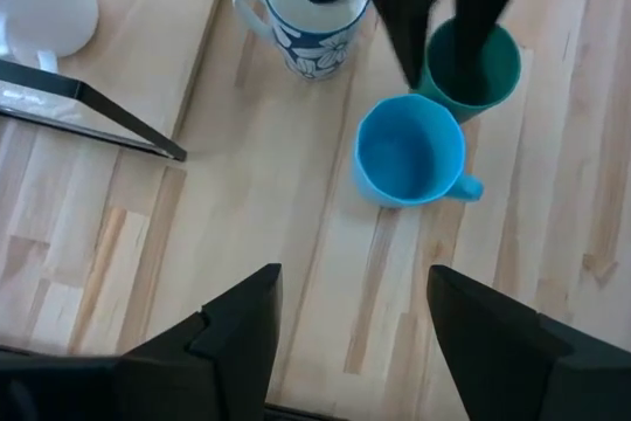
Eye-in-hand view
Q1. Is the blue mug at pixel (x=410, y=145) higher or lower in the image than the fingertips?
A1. Higher.

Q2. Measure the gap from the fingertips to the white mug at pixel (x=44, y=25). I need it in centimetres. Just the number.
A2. 33.2

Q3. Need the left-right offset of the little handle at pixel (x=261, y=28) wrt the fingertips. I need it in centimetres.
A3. left 6.6

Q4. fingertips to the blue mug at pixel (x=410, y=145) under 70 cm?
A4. Yes.

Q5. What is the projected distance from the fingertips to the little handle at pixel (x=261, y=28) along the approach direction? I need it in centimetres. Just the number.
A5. 27.5

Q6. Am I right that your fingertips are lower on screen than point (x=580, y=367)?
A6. No.

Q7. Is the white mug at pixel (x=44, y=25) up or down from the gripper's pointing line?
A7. up

